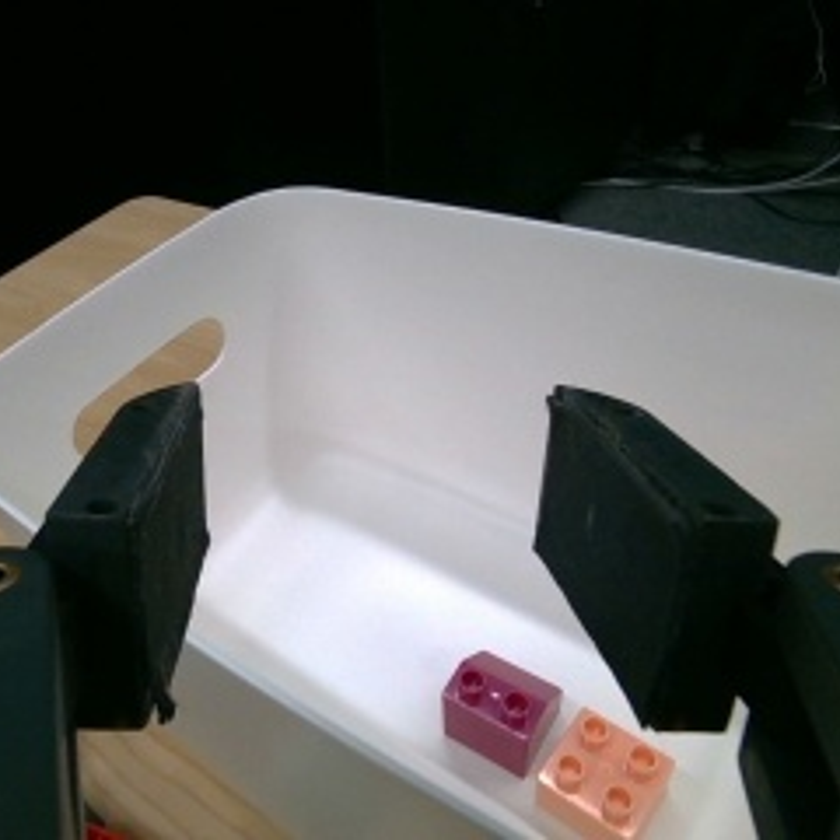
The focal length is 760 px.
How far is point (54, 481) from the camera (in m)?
0.282
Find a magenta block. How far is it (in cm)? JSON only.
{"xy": [502, 705], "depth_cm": 24.8}
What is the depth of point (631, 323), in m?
0.257
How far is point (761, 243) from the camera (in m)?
1.618
